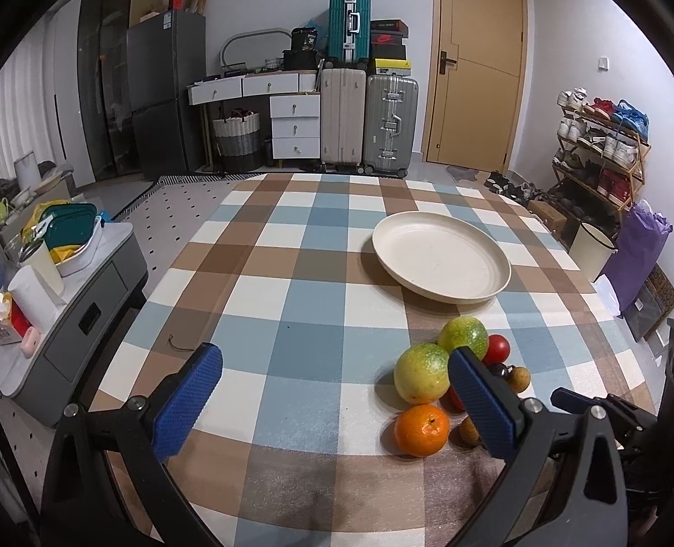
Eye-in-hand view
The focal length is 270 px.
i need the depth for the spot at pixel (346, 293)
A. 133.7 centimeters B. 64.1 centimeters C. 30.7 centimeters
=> C. 30.7 centimeters
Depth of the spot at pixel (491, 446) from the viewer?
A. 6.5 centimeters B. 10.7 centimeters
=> A. 6.5 centimeters
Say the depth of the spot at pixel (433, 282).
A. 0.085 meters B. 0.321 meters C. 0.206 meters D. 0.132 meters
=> B. 0.321 meters
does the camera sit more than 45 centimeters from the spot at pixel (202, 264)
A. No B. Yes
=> A. No
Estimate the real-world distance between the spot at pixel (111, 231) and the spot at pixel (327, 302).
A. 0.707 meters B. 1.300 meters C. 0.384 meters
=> A. 0.707 meters
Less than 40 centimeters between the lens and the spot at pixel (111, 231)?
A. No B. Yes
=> A. No
